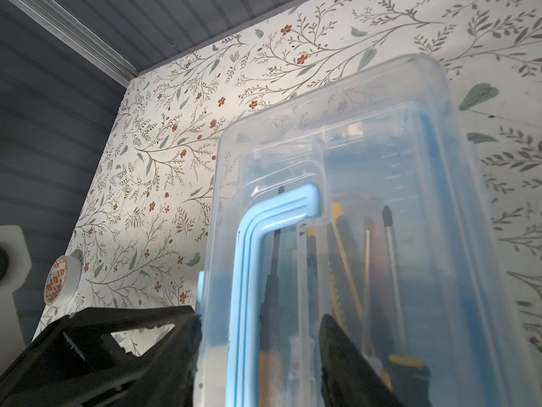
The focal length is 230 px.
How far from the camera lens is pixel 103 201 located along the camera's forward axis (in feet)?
1.627

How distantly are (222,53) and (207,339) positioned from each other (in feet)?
1.483

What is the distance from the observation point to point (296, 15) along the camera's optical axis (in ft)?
1.162

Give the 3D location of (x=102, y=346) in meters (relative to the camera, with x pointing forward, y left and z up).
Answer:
(0.147, 0.112, -0.088)

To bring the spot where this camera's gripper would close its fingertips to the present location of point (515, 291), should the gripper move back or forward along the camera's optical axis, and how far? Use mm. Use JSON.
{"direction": "forward", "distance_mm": 71}

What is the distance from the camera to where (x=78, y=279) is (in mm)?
451

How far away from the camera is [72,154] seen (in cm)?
55.9

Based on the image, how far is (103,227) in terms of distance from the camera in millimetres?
463

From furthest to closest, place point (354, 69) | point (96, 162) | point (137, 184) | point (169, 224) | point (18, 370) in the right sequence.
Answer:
point (96, 162), point (137, 184), point (169, 224), point (354, 69), point (18, 370)

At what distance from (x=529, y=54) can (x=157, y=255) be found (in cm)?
47.1

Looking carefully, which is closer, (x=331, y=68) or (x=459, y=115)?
(x=459, y=115)

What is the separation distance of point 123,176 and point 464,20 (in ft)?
1.920

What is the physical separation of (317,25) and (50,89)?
2.053 ft

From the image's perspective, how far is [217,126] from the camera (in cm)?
37.4

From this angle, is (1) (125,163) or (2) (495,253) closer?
(2) (495,253)

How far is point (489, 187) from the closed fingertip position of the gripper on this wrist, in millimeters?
210

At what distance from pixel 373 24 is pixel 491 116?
0.171 metres

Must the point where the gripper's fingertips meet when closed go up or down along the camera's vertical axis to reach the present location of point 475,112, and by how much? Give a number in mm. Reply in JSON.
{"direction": "up", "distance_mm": 123}

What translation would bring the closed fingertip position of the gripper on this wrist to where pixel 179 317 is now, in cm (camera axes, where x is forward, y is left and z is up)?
(5.7, 5.7, -2.3)

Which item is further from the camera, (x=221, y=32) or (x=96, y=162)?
(x=96, y=162)

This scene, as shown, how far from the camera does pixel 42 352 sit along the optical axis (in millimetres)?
126

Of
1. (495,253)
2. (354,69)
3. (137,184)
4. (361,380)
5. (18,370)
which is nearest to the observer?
(361,380)

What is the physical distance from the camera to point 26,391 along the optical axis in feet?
0.335

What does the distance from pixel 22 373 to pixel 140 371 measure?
0.063 meters

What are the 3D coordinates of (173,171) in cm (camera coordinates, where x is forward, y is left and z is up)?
(39.9, 17.5, 5.4)

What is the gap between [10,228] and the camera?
0.112 m

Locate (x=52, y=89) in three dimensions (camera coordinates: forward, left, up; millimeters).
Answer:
(517, 527, 257)
